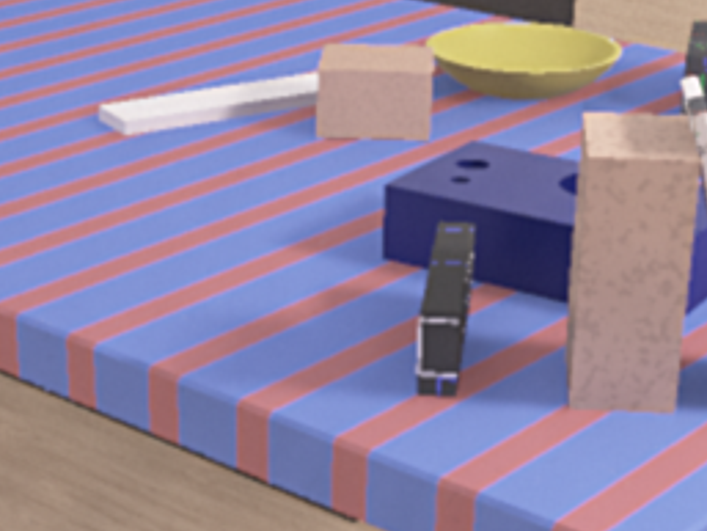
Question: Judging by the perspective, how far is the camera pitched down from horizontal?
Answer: Approx. 21°

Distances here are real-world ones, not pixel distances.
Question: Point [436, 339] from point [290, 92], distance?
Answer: Approx. 390 mm

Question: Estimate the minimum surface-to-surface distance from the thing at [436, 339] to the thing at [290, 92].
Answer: Approx. 276 mm

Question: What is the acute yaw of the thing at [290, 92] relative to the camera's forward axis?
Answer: Approx. 58°

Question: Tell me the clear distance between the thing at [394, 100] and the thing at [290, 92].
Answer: Approx. 12 mm

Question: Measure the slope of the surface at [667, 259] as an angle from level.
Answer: Approx. 90°

